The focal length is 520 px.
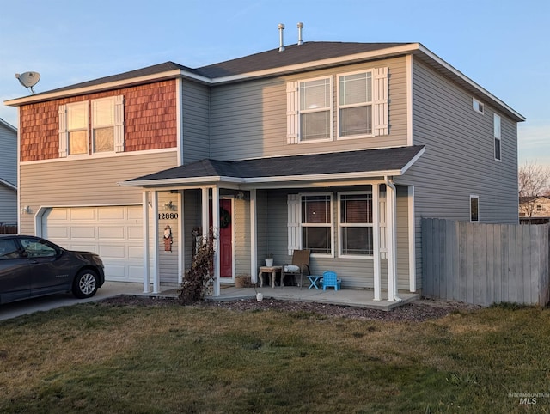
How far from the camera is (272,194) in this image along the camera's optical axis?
1210cm

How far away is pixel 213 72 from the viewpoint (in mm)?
13156

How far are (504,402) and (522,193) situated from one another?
46599 millimetres

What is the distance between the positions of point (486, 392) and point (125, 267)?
10.1 meters

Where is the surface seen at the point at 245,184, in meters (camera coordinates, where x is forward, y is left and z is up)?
(10.76, 0.61, 0.47)

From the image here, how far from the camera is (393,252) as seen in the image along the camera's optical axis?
371 inches

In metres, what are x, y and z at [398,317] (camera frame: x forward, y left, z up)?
(8.45, -2.01, -1.80)

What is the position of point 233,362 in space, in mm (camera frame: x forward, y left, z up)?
(5945, 478, -1787)

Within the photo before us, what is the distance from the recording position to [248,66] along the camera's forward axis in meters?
12.9

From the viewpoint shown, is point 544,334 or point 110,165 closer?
point 544,334

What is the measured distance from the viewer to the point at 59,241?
1424 cm

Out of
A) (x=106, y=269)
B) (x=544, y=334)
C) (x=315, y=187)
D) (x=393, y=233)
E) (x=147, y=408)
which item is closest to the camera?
(x=147, y=408)

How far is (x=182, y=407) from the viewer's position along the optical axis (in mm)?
4656

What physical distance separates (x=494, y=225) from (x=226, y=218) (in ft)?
19.3

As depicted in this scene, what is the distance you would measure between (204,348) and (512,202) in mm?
14069

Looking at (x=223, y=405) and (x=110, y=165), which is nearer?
(x=223, y=405)

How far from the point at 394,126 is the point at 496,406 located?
690cm

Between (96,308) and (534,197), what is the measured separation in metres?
41.8

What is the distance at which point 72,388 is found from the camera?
16.9ft

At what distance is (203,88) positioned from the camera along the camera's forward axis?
41.8 ft

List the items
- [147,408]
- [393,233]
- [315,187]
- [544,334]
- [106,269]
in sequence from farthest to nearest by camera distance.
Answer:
[106,269] > [315,187] > [393,233] > [544,334] > [147,408]

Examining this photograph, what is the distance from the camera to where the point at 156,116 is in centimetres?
1233

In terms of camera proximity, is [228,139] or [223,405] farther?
[228,139]
